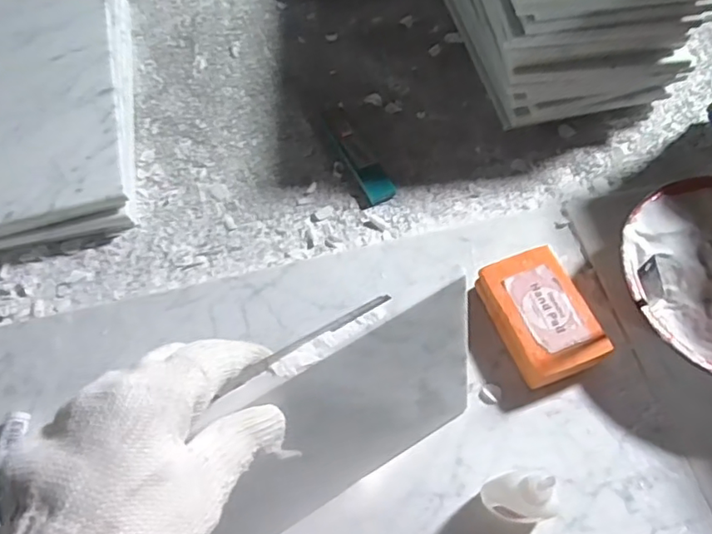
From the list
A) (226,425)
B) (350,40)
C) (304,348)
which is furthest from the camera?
(350,40)

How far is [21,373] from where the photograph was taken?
440mm

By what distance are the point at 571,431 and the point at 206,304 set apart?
285 millimetres

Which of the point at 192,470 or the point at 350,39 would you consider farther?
the point at 350,39

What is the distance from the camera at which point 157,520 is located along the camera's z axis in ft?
0.674

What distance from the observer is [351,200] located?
518 mm

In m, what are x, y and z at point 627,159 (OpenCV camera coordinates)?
(0.250, -0.099, 0.536)

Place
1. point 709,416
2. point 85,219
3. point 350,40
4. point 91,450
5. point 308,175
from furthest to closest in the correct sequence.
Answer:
point 350,40
point 308,175
point 85,219
point 709,416
point 91,450

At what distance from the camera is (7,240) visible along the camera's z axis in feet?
1.573

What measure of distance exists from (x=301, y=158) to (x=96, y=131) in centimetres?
17.9

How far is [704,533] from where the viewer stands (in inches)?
14.57

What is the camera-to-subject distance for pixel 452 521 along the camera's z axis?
14.86 inches

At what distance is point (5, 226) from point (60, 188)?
5.2 cm

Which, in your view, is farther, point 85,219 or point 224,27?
point 224,27

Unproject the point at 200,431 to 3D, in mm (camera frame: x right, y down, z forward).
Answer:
(-66, 70, 249)

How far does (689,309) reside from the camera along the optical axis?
0.406m

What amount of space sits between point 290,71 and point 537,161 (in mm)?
268

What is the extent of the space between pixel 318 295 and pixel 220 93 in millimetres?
262

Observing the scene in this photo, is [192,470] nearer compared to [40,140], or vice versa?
[192,470]

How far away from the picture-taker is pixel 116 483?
0.201 m

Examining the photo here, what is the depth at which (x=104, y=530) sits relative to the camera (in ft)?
0.640

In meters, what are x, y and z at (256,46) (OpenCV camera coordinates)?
(-0.107, -0.238, 0.628)

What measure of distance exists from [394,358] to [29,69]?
1.495ft
